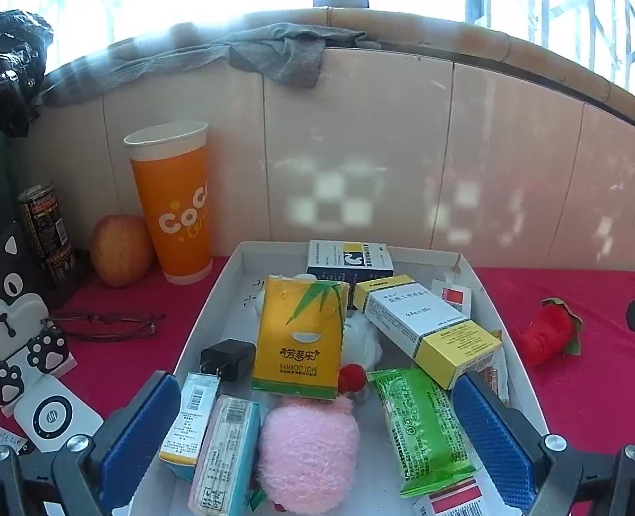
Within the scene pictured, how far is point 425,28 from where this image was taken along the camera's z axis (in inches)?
11.34

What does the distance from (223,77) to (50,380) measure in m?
0.333

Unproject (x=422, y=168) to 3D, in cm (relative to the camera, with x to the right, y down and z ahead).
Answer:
(11.6, -10.1, 34.3)

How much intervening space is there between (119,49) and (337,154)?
29.7 centimetres

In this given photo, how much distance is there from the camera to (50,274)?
0.301 metres

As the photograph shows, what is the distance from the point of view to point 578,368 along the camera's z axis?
241mm

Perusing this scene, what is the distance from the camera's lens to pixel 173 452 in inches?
5.96

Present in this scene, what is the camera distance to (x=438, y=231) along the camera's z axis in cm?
38.1

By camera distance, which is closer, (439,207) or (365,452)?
(365,452)

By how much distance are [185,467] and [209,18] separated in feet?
1.345

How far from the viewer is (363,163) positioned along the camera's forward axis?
0.342 m

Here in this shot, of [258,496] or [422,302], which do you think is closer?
[258,496]

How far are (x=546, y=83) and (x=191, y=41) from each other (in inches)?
17.25

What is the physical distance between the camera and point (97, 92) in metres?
0.282

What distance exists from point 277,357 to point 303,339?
0.020m

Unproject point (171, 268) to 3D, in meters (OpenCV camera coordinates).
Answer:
(-0.160, 0.010, 0.335)

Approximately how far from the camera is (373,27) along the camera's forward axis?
28.9 centimetres

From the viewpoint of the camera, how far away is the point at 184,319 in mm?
302

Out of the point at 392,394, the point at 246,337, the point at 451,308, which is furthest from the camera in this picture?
the point at 246,337

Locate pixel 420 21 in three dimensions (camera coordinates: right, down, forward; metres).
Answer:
(0.115, -0.268, 0.284)

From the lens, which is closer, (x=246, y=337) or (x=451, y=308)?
(x=451, y=308)

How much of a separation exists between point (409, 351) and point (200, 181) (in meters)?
0.244

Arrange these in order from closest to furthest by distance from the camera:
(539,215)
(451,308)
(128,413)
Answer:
1. (128,413)
2. (451,308)
3. (539,215)
